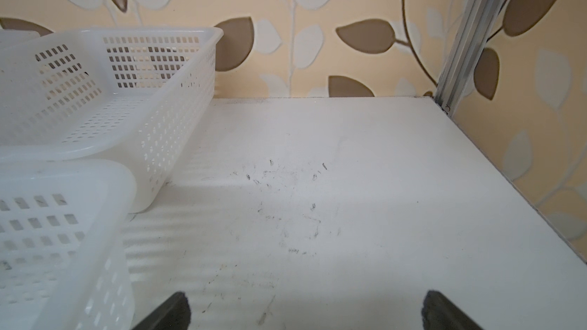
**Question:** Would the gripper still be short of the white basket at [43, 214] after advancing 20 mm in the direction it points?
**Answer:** Yep.

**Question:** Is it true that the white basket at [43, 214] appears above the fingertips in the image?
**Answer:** Yep.

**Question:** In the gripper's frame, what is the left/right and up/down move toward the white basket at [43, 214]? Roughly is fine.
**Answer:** Lining up the fingers on the white basket at [43, 214] means moving them 152 mm left and 4 mm up.

